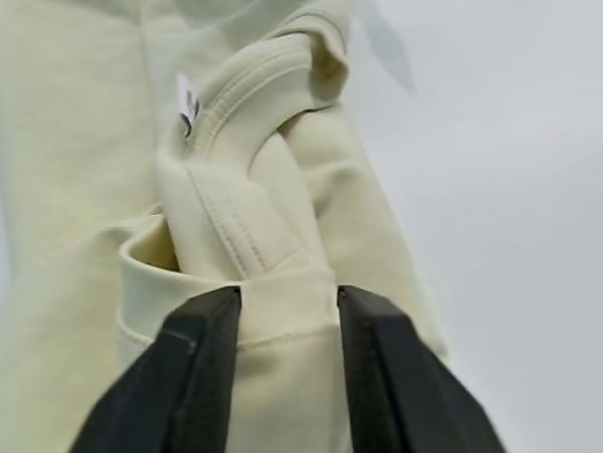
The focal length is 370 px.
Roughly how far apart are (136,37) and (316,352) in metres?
0.177

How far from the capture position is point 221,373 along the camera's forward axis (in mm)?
76

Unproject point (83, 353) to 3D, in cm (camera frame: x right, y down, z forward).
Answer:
(-6.6, 3.9, 10.9)

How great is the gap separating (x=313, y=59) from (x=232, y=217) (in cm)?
9.4

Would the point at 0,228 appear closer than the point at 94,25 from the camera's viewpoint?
Yes

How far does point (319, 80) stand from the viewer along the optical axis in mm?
179

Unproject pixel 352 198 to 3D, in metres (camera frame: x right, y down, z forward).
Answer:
(0.020, -0.011, 0.151)

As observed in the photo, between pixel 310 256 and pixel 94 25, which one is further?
pixel 94 25

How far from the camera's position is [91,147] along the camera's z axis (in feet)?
0.504

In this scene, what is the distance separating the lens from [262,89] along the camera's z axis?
0.153 metres

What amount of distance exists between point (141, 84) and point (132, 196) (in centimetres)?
6.2

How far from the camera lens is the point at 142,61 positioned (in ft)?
0.603

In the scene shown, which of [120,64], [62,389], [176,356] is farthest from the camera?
[120,64]

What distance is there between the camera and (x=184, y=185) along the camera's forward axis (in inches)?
4.96

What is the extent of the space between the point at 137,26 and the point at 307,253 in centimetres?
15.3

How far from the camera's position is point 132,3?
0.658 ft

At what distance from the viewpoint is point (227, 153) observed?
14.2 cm

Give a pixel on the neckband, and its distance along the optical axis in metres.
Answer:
[268,79], 0.155 metres
